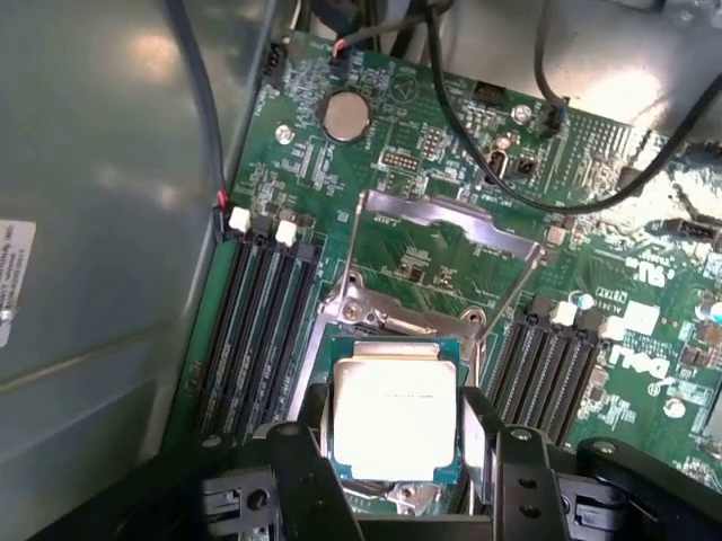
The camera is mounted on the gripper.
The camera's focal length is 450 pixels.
Operator: Give me the depth of point (94, 177). Roughly is fine.
Robot: 0.12 m
Operator: quick q: the silver hinged socket plate @ (484, 231) farther from cam than point (646, 331)?
Robot: no
Operator: Checking: how far is point (93, 150) from my camera right now? Roughly is fine.
Robot: 0.11 m
Operator: Please estimate how far the silver hinged socket plate @ (484, 231) lies from point (298, 482). Roughly is fine.
Robot: 0.09 m
Operator: Tell me the distance from the viewpoint to point (248, 335). Roughly is fine.
Robot: 0.20 m
Operator: Camera-wise, point (543, 396) or point (298, 482), which is closer?
Robot: point (298, 482)
Operator: Depth of point (684, 289) from the viewer? Roughly is fine.
Robot: 0.19 m
